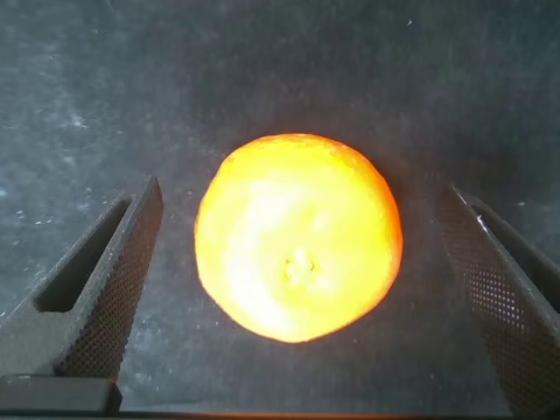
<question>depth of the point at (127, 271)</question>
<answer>about 9.8 centimeters</answer>
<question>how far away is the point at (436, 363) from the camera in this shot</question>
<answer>about 19.8 centimeters</answer>
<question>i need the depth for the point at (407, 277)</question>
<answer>about 17.8 centimeters</answer>
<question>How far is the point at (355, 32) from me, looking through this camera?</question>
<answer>about 13.9 centimeters</answer>
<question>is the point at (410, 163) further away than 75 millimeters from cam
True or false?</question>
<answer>true</answer>
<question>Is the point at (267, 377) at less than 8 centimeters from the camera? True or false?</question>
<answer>false</answer>
